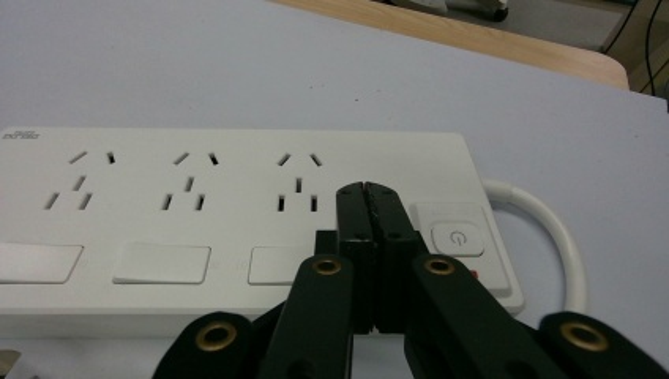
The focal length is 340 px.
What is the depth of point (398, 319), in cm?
7.8
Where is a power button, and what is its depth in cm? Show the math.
Location: (456, 236)
Edge pixels: (433, 240), (482, 240)
Size in pixels = 482 - 433 = 49 px
Physical size ≈ 1.8 cm
Depth = focal length × physical size / size in pixels = 340 × 1.8 / 49 = 12.5 cm
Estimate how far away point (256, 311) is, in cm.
10.2
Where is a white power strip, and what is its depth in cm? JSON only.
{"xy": [161, 220], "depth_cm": 12.6}
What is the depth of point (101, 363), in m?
0.12
